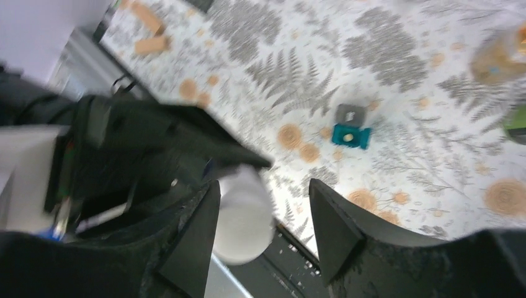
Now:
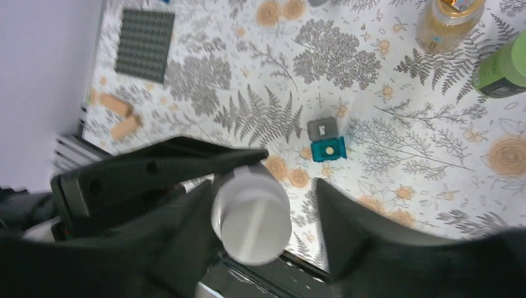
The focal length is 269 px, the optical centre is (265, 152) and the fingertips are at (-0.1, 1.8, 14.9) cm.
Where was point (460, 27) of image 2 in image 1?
[521, 66]
